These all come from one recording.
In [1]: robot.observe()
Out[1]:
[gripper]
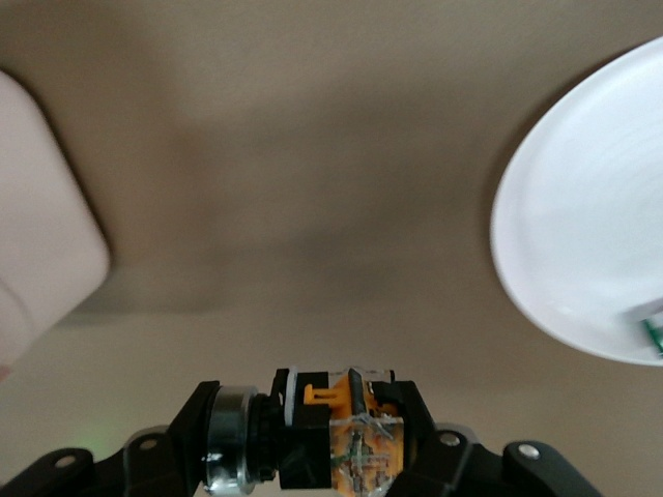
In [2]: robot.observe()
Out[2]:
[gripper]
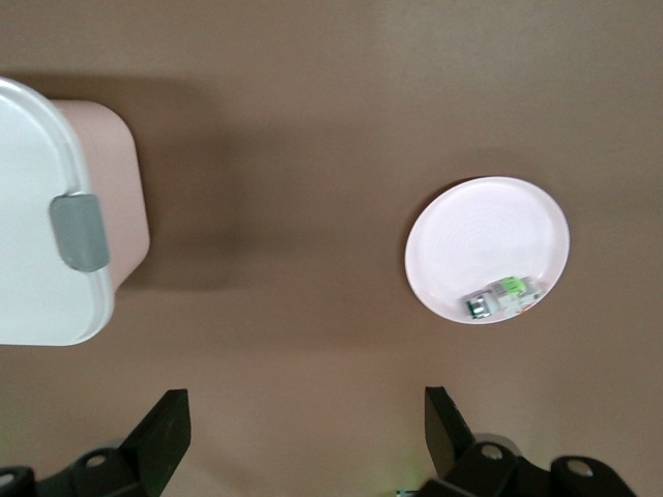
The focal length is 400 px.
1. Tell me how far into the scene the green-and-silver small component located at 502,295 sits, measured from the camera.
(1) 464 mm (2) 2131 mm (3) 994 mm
(1)
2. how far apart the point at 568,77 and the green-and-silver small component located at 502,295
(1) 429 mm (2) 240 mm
(2)
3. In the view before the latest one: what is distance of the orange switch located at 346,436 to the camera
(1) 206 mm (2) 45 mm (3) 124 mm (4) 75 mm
(3)
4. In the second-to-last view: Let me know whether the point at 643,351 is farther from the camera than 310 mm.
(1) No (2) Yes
(1)
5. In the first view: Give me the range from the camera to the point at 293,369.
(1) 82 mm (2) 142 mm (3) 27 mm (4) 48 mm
(2)
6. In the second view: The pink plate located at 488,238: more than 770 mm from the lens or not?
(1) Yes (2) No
(2)
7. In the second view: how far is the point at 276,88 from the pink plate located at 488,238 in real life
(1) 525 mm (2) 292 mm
(2)
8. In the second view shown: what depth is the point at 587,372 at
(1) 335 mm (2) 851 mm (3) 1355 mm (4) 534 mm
(4)
